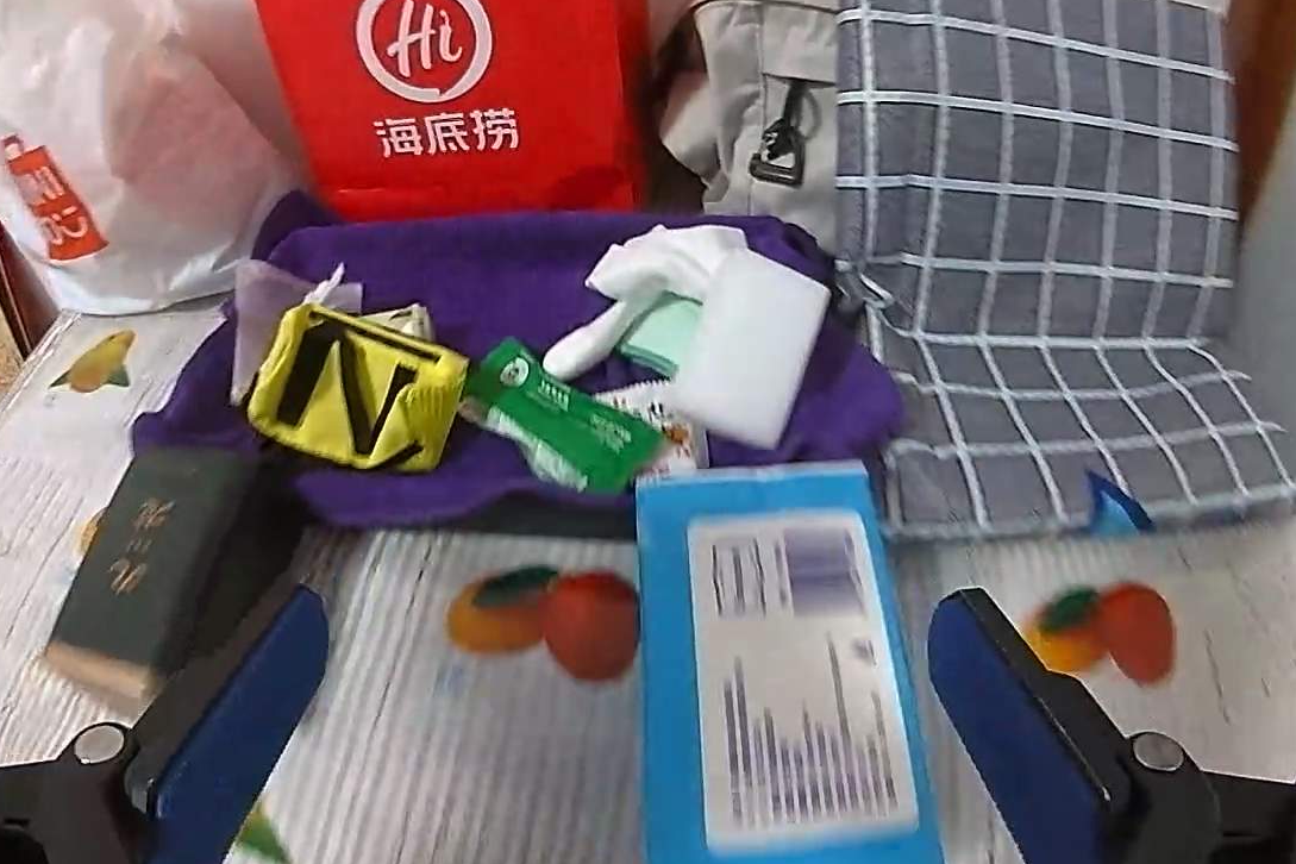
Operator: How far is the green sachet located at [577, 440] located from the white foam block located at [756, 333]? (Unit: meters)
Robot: around 0.095 m
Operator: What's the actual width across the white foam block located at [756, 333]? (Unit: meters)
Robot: around 0.051 m
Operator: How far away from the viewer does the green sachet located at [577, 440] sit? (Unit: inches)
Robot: around 13.3 in
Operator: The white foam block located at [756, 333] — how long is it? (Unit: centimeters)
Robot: around 8.1 cm
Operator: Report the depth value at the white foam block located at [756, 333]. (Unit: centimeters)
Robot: around 31.8 cm
